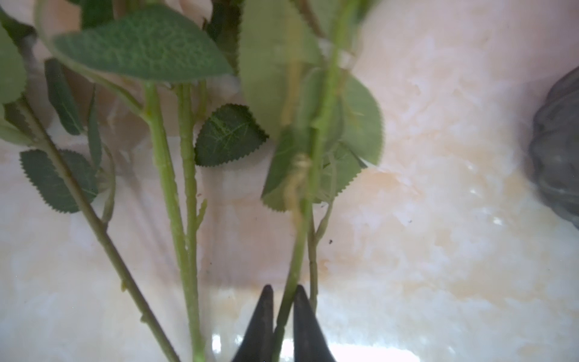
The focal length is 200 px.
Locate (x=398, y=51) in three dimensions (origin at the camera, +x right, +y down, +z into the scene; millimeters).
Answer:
(70, -72, 121)

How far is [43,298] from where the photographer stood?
11.8 centimetres

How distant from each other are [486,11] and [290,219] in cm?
16.5

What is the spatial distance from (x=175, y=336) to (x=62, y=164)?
10.9 centimetres

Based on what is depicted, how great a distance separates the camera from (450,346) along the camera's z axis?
116 mm

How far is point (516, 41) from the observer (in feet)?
0.395

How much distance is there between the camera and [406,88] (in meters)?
0.120

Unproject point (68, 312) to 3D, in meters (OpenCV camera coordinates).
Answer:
(-0.125, 0.072, 0.118)

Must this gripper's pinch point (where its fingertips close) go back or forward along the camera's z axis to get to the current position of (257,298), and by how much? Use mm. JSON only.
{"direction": "forward", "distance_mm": 23}

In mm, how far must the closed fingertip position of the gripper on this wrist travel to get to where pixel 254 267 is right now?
28

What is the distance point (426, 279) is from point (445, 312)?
0.069 feet

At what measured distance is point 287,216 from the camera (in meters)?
0.118

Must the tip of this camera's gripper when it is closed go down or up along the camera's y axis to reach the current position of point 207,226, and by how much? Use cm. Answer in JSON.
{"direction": "up", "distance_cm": 2.6}

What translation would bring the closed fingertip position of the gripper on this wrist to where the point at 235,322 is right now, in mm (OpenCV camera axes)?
(-26, 26, 23)

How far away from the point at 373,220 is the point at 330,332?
66 millimetres

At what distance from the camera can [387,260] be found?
11.8 cm

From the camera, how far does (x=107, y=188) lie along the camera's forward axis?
11.6 centimetres

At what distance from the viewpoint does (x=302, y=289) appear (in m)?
0.088

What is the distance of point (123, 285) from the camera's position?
0.385 feet

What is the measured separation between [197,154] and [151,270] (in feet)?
0.230

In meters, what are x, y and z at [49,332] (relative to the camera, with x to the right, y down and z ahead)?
(-0.136, 0.083, 0.117)

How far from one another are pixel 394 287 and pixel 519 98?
128 millimetres
